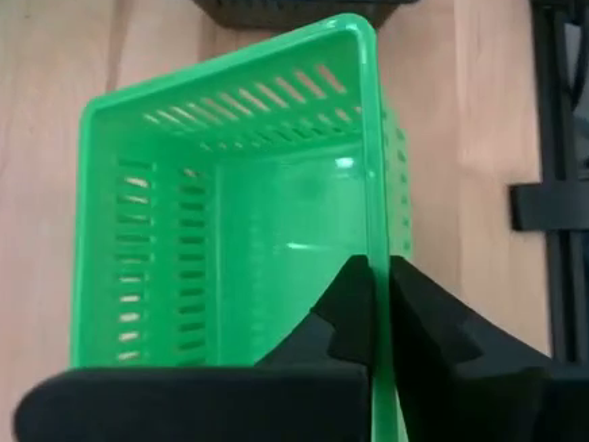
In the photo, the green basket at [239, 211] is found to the left of the gripper.
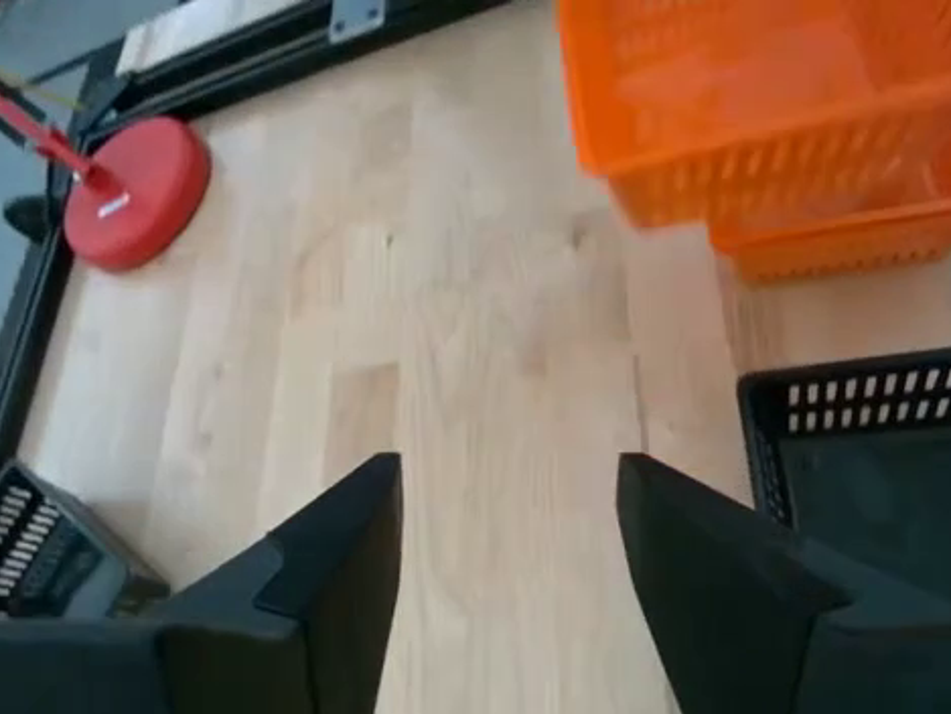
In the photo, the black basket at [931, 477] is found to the right of the gripper.
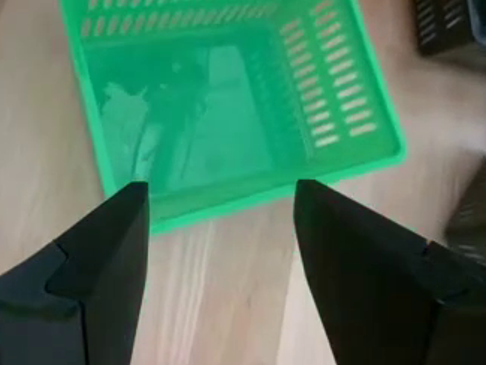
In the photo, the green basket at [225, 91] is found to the right of the gripper.
